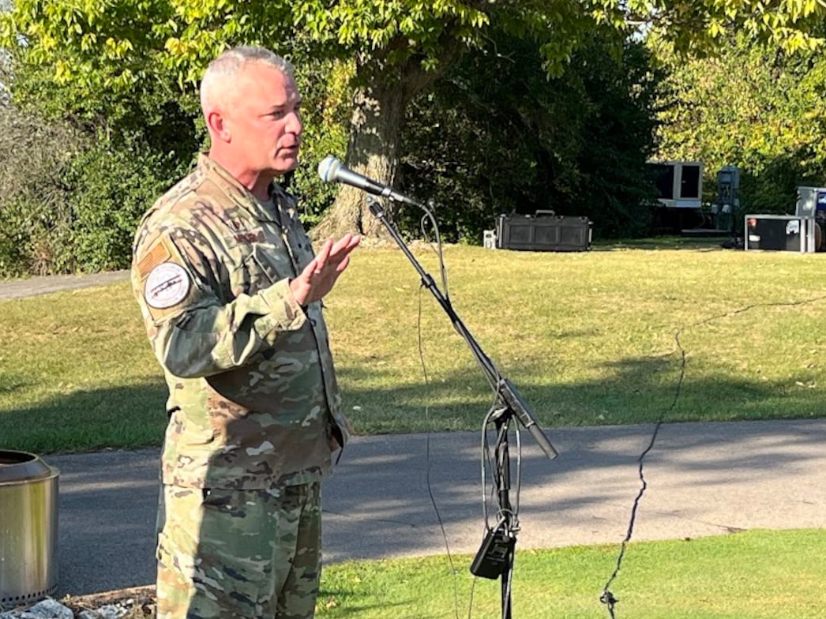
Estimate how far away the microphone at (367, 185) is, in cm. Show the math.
Edges: (318, 174), (423, 204)
Real span across the line of sight ~ 25.5 cm
Span in the image = sqrt((423 - 318)**2 + (204 - 174)**2) = 109 px
Focal length ~ 1440 px
Distance from the camera = focal length * real span / span in the image = 1440 * 25.5 / 109 = 336.9 cm
